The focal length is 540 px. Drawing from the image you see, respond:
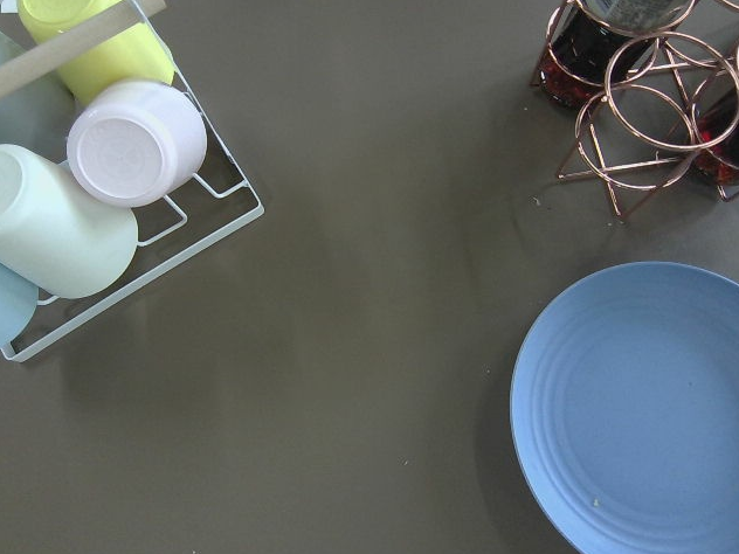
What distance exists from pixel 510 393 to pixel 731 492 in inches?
6.74

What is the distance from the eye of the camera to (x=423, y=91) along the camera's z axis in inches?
18.90

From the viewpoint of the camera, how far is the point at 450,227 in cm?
44.6

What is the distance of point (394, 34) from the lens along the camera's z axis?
49.7 centimetres

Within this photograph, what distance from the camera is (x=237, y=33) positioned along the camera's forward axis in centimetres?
50.3

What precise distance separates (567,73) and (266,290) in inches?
11.36

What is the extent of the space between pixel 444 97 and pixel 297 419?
0.30 m

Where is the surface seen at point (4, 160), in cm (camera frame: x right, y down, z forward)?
(-19.3, -6.1, 28.6)

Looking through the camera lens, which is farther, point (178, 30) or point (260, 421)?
point (178, 30)

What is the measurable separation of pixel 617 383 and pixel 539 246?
120 mm

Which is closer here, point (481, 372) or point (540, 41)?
point (481, 372)

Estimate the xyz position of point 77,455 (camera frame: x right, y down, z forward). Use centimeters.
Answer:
(-21.8, 13.4, 40.5)

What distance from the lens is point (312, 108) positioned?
479 mm

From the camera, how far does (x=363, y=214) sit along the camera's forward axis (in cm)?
45.1

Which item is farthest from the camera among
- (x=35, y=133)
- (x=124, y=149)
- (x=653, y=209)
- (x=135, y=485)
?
(x=653, y=209)

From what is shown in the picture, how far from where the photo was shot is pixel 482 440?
15.76 inches

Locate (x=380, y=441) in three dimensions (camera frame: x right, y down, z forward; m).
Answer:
(0.008, 0.122, 0.402)

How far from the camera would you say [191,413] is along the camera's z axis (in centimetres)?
41.1

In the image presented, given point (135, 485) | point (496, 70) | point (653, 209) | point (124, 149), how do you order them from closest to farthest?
point (124, 149)
point (135, 485)
point (653, 209)
point (496, 70)

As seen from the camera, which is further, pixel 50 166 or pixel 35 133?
pixel 35 133

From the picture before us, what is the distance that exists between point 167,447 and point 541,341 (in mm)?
288

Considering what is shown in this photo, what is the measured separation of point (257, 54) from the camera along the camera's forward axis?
49.6 cm

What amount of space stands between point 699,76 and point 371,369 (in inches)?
15.24
